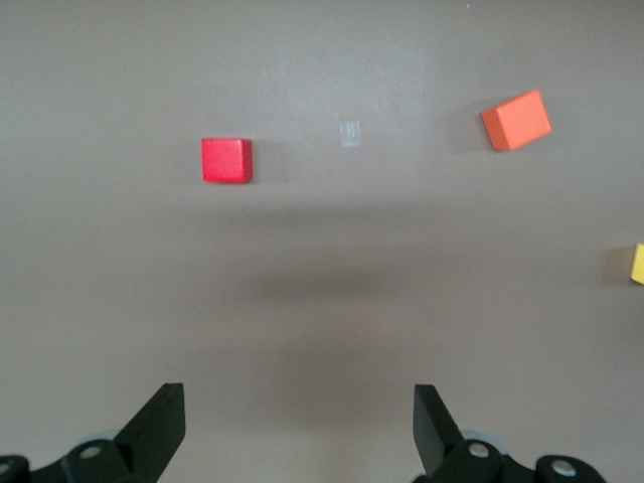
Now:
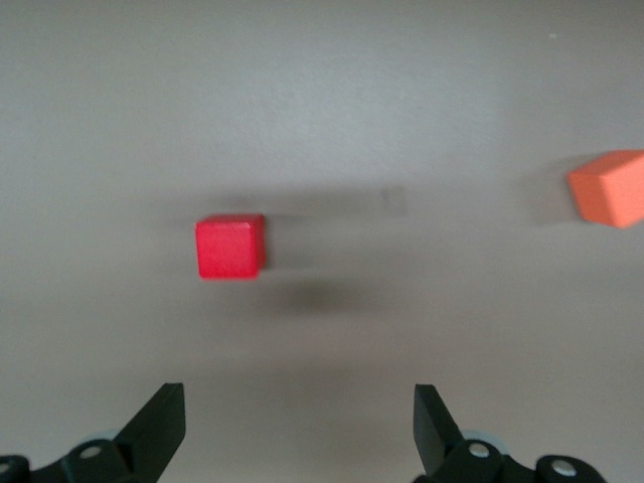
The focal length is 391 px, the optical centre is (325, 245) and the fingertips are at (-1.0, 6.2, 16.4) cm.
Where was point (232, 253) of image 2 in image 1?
[228, 164]
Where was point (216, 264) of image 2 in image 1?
[216, 171]
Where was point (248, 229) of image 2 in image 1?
[240, 145]
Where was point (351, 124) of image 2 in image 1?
[318, 71]
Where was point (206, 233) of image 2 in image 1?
[209, 147]
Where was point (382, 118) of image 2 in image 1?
[341, 67]
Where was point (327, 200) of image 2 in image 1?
[300, 129]
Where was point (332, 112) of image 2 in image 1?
[304, 61]
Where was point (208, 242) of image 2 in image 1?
[210, 154]
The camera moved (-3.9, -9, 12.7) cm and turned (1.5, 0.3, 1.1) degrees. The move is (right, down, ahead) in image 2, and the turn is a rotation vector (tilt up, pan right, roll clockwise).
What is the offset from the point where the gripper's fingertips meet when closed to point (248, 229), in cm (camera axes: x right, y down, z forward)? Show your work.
Match in image 1: (240, 145)
Lens distortion: small
With the camera's turn undone = (240, 145) rotated by (-1.5, -0.3, -1.1) degrees = (237, 157)
Shift in y = 157 - 229 = -72 px
Pixels from centre = 157 - 245 = -88 px
Depth = (focal length * move down - pixels from centre * move ahead) / shift = (391 * (-9) - (-88) * 12.7) / (-72) = (-3519 - (-1117.6)) / (-72) = -2401.4 / (-72) = 33.4 cm
Right of the camera = (x - centre x) * depth / focal length = (248 - 325) * 33.4 / 391 = -6.6 cm
Down from the camera = (y - centre y) * depth / focal length = (229 - 245) * 33.4 / 391 = -1.4 cm
From the fingertips = (right, down, depth) - fingertips = (-6.6, -1.4, 33.4) - (-1.0, 6.2, 16.4) = (-5.6, -7.6, 17.0) cm
Between the fingers? no
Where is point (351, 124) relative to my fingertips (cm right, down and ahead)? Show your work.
Match in image 1: (318, 71)
Lens distortion: small
With the camera's turn undone = (318, 71) rotated by (-1.5, -0.3, -1.1) degrees = (313, 83)
Shift in y = 83 - 124 = -41 px
Pixels from centre = 83 - 245 = -162 px
Depth = (focal length * move down - pixels from centre * move ahead) / shift = (391 * (-9) - (-162) * 12.7) / (-41) = (-3519 - (-2057.4)) / (-41) = -1461.6 / (-41) = 35.6 cm
Right of the camera = (x - centre x) * depth / focal length = (351 - 325) * 35.6 / 391 = 2.4 cm
Down from the camera = (y - centre y) * depth / focal length = (124 - 245) * 35.6 / 391 = -11.0 cm
From the fingertips = (right, down, depth) - fingertips = (2.4, -11.0, 35.6) - (-1.0, 6.2, 16.4) = (3.4, -17.2, 19.2) cm
Between the fingers? no
